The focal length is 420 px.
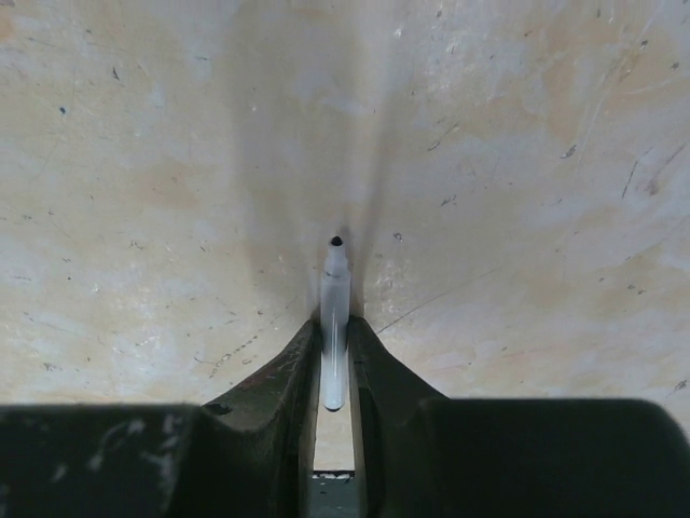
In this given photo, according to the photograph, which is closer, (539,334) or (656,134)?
(656,134)

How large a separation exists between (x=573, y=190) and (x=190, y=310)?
12.3 cm

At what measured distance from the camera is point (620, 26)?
0.09 metres

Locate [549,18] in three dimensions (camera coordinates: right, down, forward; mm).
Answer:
(44, -52, 89)

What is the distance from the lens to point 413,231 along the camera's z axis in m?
0.12

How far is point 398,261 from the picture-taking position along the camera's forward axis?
13.1 centimetres

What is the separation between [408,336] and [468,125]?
79 mm

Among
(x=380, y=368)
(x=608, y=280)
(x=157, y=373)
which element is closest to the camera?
(x=380, y=368)

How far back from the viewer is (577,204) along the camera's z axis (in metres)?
0.12

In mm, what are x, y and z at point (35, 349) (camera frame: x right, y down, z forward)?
(-112, 31, 151)

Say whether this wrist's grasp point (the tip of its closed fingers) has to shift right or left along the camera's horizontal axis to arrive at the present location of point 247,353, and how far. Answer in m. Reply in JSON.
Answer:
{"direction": "left", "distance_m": 0.033}

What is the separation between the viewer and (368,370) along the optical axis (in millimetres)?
91

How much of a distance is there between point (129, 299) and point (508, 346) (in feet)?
0.45

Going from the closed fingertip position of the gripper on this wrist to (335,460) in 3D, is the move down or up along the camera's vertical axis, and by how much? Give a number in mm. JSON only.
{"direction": "down", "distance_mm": 82}

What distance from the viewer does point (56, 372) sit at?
16.0 centimetres

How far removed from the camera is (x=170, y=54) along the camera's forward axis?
9.0 centimetres

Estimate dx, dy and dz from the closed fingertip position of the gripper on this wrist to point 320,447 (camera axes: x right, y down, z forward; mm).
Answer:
(-8, 71, 58)

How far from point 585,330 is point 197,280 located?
5.54 inches

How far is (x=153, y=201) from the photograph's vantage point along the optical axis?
0.11m

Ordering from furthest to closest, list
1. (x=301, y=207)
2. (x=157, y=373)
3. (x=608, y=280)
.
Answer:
(x=157, y=373) > (x=608, y=280) > (x=301, y=207)

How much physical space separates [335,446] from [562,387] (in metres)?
0.11

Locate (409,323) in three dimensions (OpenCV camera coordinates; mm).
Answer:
(23, 22, 150)

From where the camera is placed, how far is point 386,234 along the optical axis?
0.408 feet

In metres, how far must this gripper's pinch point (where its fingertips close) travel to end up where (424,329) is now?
0.03

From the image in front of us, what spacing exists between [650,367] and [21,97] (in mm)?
232

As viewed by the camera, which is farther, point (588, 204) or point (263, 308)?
point (263, 308)

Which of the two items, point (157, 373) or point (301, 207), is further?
point (157, 373)
